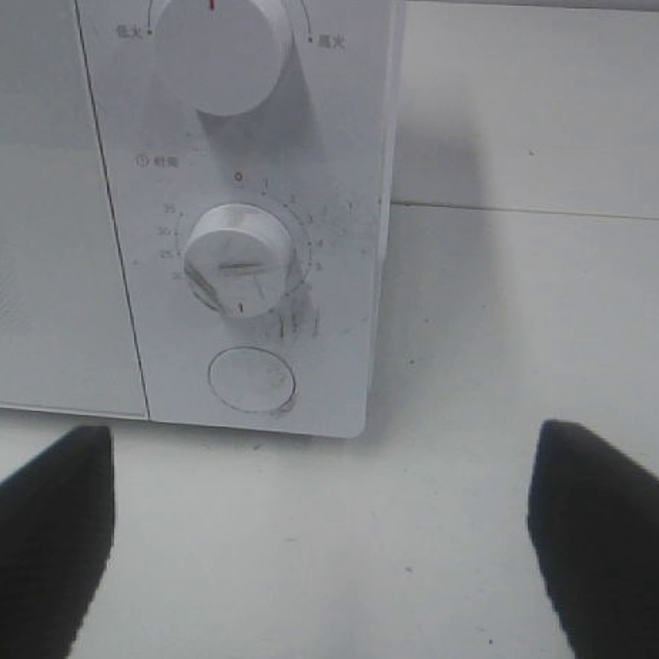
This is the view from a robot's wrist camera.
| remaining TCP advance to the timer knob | 0.121 m |
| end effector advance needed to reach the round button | 0.154 m |
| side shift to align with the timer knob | 0.025 m left |
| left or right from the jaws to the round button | left |
